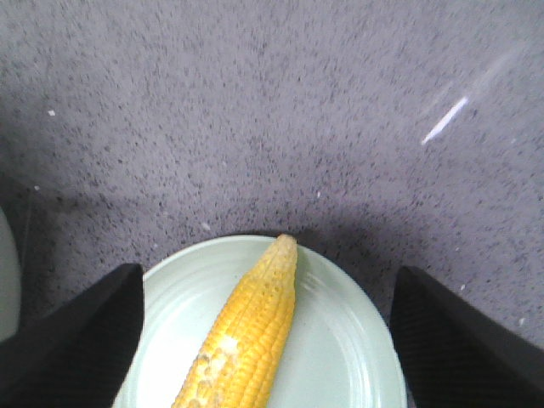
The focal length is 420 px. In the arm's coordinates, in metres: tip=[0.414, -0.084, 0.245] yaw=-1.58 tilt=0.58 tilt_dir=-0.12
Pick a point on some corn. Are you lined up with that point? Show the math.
Corn: at (231, 374)
Where the gripper would land: (250, 289)
Gap right in the picture ≈ -0.010 m
Gap up in the picture ≈ -0.047 m
Picture right, in the arm's axes = (cos(yaw), sin(yaw)) = (cos(-1.58), sin(-1.58)) = (-0.009, -1.000)
Picture up, in the arm's axes = (-sin(yaw), cos(yaw)) = (1.000, -0.009)
Move = gap right · picture right + gap up · picture up = -0.010 · (-0.009, -1.000) + (-0.047) · (1.000, -0.009) = (-0.047, 0.010) m
New position = tip + move = (0.414, -0.084) + (-0.047, 0.010) = (0.367, -0.074) m
Distance to move = √((-0.047)² + 0.010²) = 0.048 m
Lined up (within 0.02 m)? 0.048 ≥ 0.02, so no
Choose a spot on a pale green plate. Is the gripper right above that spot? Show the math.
Pale green plate: at (338, 363)
Where the gripper would land: (250, 289)
Gap right in the picture ≈ 0.058 m
Gap up in the picture ≈ -0.045 m
Picture right, in the arm's axes = (cos(yaw), sin(yaw)) = (cos(-1.58), sin(-1.58)) = (-0.009, -1.000)
Picture up, in the arm's axes = (-sin(yaw), cos(yaw)) = (1.000, -0.009)
Move = gap right · picture right + gap up · picture up = 0.058 · (-0.009, -1.000) + (-0.045) · (1.000, -0.009) = (-0.046, -0.058) m
New position = tip + move = (0.414, -0.084) + (-0.046, -0.058) = (0.368, -0.142) m
Distance to move = √((-0.046)² + (-0.058)²) = 0.074 m
Lined up (within 0.02 m)? 0.074 ≥ 0.02, so no
